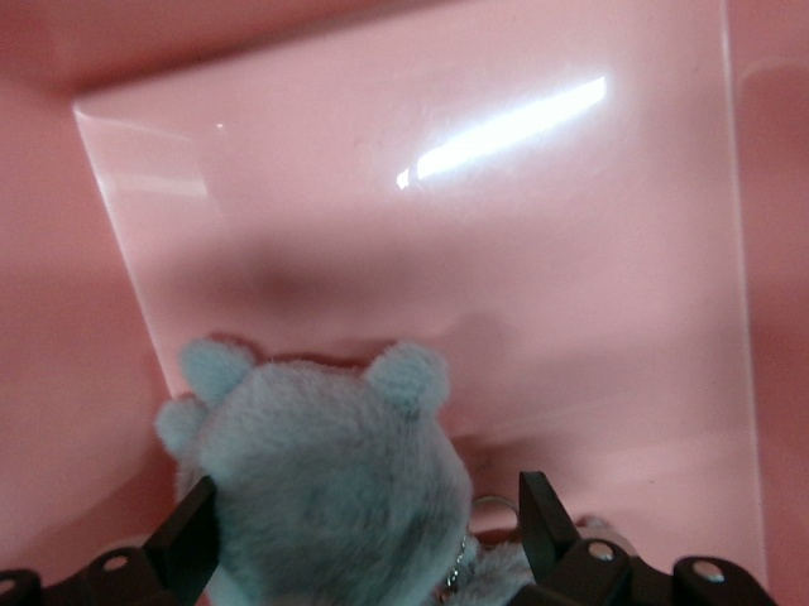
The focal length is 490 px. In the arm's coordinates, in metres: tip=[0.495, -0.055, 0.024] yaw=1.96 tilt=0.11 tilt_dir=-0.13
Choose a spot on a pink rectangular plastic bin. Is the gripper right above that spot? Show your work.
Pink rectangular plastic bin: pixel (549, 190)
Going straight down, the gripper lands at: (375, 482)
Offset right in the image ≈ 0.060 m
Offset up in the image ≈ 0.095 m
Image right, in the arm's axes = (cos(yaw), sin(yaw)) = (cos(1.96), sin(1.96)) = (-0.379, 0.925)
Image up, in the arm's axes = (-sin(yaw), cos(yaw)) = (-0.925, -0.379)
Move = offset right · image right + offset up · image up = 0.060 · (-0.379, 0.925) + 0.095 · (-0.925, -0.379) = (-0.111, 0.019) m
Goal = tip + move = (0.495, -0.055) + (-0.111, 0.019) = (0.384, -0.036) m
Length of the move = √((-0.111)² + 0.019²) = 0.113 m
Lined up (within 0.02 m)? 0.113 ≥ 0.02, so no
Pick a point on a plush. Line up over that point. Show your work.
Plush: pixel (338, 474)
Going straight down, the gripper lands at: (375, 482)
Offset right in the image ≈ -0.005 m
Offset up in the image ≈ 0.024 m
Image right, in the arm's axes = (cos(yaw), sin(yaw)) = (cos(1.96), sin(1.96)) = (-0.379, 0.925)
Image up, in the arm's axes = (-sin(yaw), cos(yaw)) = (-0.925, -0.379)
Move = offset right · image right + offset up · image up = -0.005 · (-0.379, 0.925) + 0.024 · (-0.925, -0.379) = (-0.020, -0.014) m
Goal = tip + move = (0.495, -0.055) + (-0.020, -0.014) = (0.475, -0.069) m
Length of the move = √((-0.020)² + (-0.014)²) = 0.024 m
Already lined up (within 0.02 m)? 0.024 ≥ 0.02, so no
